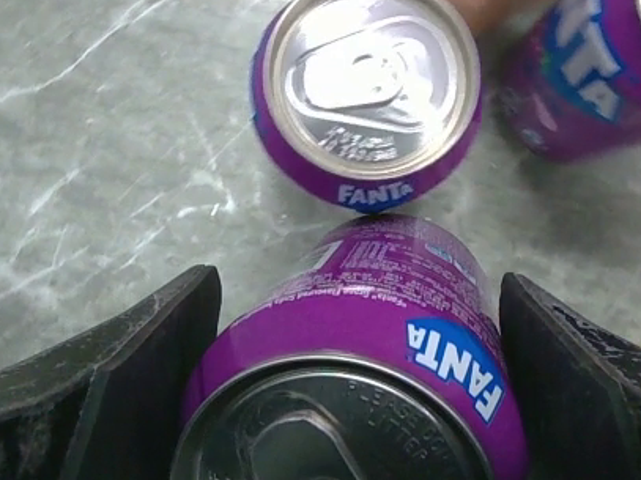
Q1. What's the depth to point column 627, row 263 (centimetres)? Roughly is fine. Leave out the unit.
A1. 27

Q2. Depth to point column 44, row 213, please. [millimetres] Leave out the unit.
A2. 266

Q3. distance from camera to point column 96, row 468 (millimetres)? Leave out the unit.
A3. 84

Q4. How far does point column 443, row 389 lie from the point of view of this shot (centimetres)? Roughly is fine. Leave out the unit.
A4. 9

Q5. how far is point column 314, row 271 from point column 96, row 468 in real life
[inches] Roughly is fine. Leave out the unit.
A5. 2

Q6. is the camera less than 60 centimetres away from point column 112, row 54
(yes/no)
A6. Yes

